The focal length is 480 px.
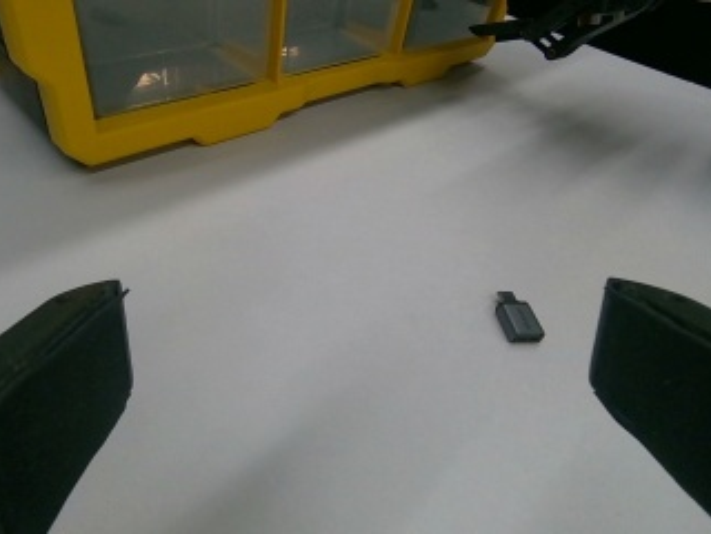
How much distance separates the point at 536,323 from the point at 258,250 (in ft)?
0.415

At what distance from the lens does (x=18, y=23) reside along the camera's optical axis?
17.4 cm

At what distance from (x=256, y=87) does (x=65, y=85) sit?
117 mm

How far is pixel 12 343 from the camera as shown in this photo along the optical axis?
0.061m

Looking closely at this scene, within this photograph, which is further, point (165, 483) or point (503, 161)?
point (503, 161)

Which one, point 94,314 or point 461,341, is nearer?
point 94,314

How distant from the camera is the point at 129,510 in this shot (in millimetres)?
131

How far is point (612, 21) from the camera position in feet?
1.085

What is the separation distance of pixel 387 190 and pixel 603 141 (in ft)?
0.683

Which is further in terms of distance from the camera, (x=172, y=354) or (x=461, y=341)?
(x=461, y=341)

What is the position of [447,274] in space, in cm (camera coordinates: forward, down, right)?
(23.5, 0.4, 4.3)

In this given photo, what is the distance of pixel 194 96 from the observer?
26.6 centimetres

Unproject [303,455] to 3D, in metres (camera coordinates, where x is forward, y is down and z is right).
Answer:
(0.155, 0.061, -0.017)

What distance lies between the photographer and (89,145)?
222 mm

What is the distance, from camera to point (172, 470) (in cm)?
14.2

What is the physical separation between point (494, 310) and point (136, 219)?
17.2cm

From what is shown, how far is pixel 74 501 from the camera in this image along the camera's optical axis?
0.424 feet

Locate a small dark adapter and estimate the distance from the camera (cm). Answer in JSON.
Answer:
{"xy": [518, 319], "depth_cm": 21.3}
